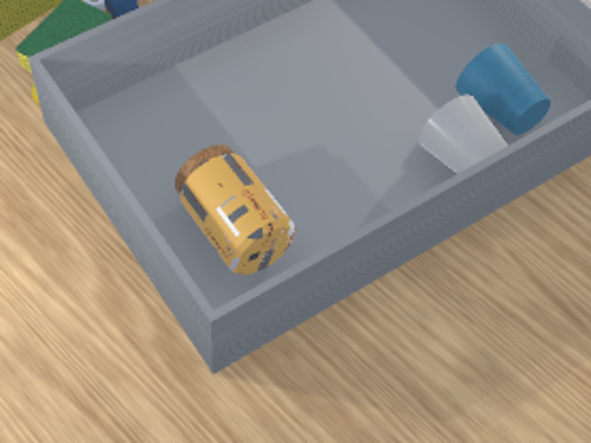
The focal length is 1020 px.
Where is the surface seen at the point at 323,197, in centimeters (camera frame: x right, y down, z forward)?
(3.2, -2.9, 119.6)

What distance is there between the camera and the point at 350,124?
1256 millimetres

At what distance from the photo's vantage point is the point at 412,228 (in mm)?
1093

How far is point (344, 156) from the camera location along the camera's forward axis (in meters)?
1.229

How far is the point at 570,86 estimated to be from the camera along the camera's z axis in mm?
1305

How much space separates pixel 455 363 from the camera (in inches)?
43.04

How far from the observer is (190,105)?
1.262 metres

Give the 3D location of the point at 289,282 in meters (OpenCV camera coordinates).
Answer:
(-0.007, 0.060, 1.008)

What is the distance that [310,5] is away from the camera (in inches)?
53.70

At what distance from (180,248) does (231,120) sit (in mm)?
193

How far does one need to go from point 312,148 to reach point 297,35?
186 millimetres

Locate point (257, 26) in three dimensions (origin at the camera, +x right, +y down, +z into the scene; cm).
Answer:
(-5.0, -25.8, 133.9)

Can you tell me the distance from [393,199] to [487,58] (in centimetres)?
20.3

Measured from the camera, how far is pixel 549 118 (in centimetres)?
127.5

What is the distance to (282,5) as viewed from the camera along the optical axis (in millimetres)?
1338
